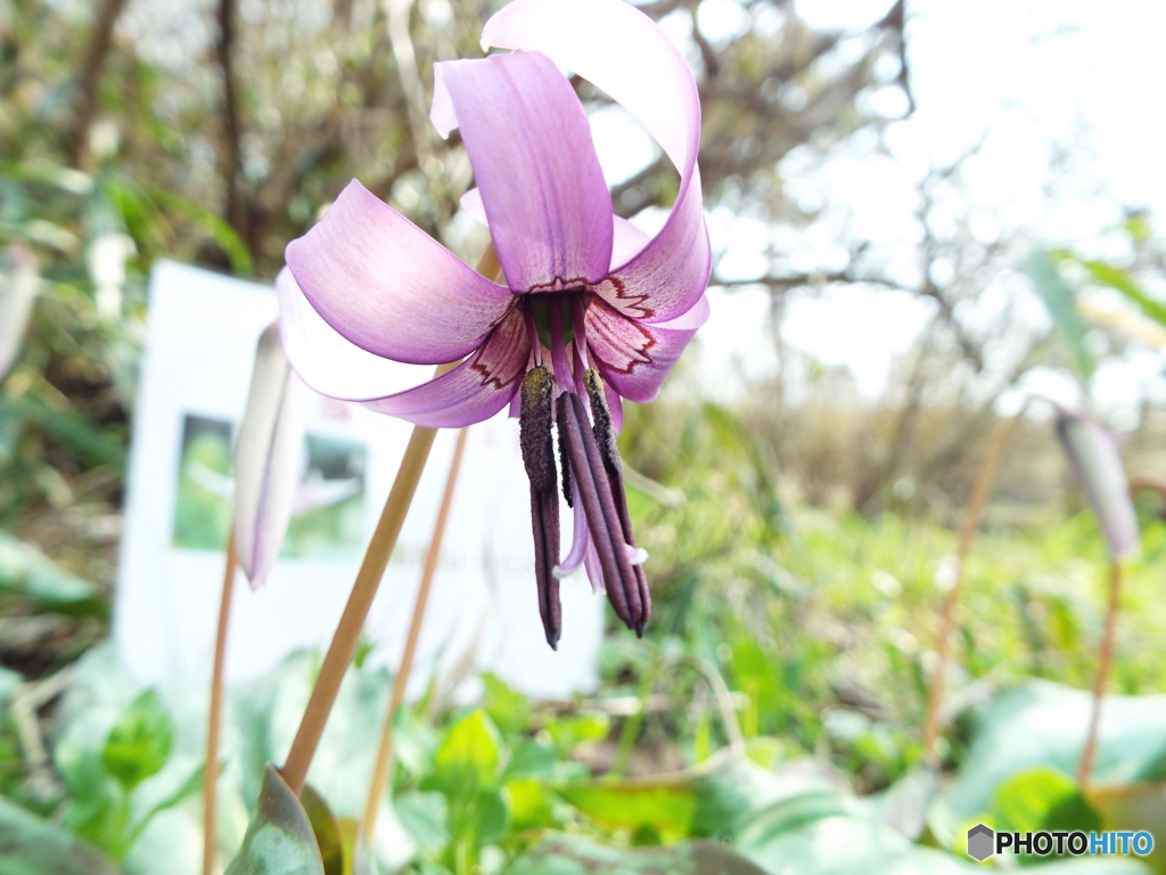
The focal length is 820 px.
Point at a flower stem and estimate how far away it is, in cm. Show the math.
Location: (411, 642)
Edges: (367, 837), (465, 428)
Size in the image = √((465 − 367)² + (837 − 428)²) = 421 px
Physical size ≈ 9.5 cm
Distance from the camera = focal length × physical size ÷ size in the image = 820 × 9.5 ÷ 421 = 18.5 cm
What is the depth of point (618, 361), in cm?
16.2
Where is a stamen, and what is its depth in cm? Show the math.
Location: (542, 493)
Edges: (535, 368), (551, 647)
Size in the image = √((551 − 535)² + (647 − 368)²) = 279 px
Physical size ≈ 4.6 cm
Distance from the camera = focal length × physical size ÷ size in the image = 820 × 4.6 ÷ 279 = 13.5 cm
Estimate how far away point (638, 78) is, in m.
0.117
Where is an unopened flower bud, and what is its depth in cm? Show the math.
Location: (268, 457)
Edges: (255, 586), (277, 325)
Size in the image = √((277 − 255)² + (586 − 325)²) = 262 px
Physical size ≈ 4.9 cm
Distance from the camera = focal length × physical size ÷ size in the image = 820 × 4.9 ÷ 262 = 15.3 cm
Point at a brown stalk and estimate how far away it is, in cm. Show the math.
Location: (364, 590)
Edges: (289, 786), (490, 250)
Size in the image = √((490 − 289)² + (786 − 250)²) = 572 px
Physical size ≈ 9.2 cm
Distance from the camera = focal length × physical size ÷ size in the image = 820 × 9.2 ÷ 572 = 13.2 cm
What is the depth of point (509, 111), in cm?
11.1
